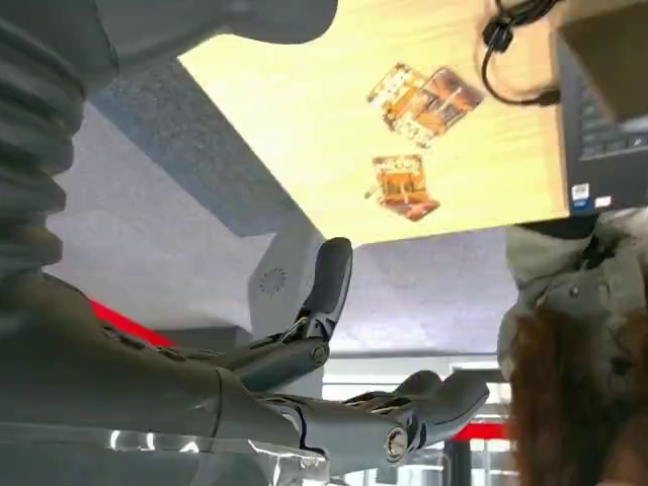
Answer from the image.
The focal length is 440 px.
1. Is pixel x=354, y=59 more remote from the camera than the single card at x=402, y=187?
Options: No | Yes
No
2. How far back from the lens is pixel x=636, y=190?
Options: 0.770 metres | 0.448 metres | 2.267 metres | 1.321 metres
0.448 metres
3. Of pixel x=418, y=217 and pixel x=419, y=171, which has the smaller depth?
Options: pixel x=418, y=217 | pixel x=419, y=171
pixel x=419, y=171
4. Please tell me the depth of pixel x=113, y=262 as seen from the camera.
Options: 4.078 metres | 2.731 metres
2.731 metres
5. Give me the depth of pixel x=598, y=361.
Options: 0.628 metres | 1.293 metres
0.628 metres
